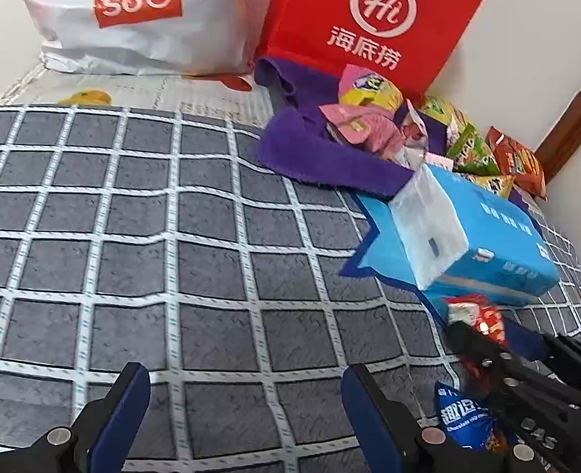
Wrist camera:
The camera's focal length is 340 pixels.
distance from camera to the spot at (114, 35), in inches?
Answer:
10.6
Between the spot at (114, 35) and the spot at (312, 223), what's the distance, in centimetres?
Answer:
28.0
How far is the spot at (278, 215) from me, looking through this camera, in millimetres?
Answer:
221
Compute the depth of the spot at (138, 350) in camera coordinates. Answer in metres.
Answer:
0.128
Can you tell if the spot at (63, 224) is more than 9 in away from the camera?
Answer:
no
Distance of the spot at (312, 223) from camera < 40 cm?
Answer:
yes
